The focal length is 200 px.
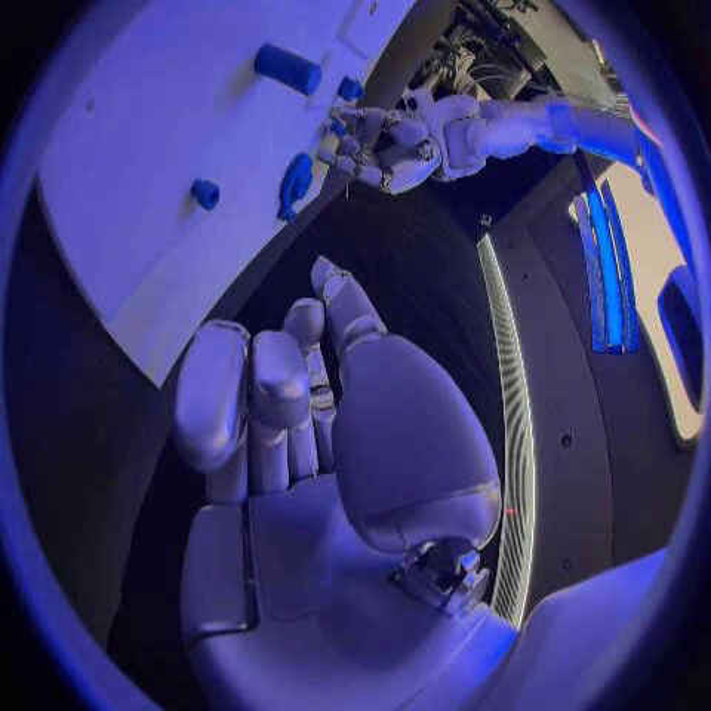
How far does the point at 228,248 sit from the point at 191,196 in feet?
0.293

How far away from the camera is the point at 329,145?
0.811 ft

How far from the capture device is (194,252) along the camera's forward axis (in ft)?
0.395

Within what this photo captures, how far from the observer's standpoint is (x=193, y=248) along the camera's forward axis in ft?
0.379

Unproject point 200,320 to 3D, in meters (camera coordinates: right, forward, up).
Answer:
(-0.171, 0.189, 0.031)

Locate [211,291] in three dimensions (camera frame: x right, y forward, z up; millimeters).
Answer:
(-151, 180, 55)

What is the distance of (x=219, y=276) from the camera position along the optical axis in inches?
7.21

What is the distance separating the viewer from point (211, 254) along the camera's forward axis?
145 mm

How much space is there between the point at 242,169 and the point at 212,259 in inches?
2.84

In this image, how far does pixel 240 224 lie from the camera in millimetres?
167

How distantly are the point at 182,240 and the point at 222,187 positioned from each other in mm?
43

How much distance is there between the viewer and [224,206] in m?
0.126

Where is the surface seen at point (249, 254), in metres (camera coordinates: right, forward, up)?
(-0.133, 0.230, 0.106)

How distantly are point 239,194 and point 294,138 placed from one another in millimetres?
81

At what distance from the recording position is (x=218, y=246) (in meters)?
0.150

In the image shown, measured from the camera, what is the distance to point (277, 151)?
0.147 meters

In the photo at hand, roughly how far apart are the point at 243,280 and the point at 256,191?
0.457 ft
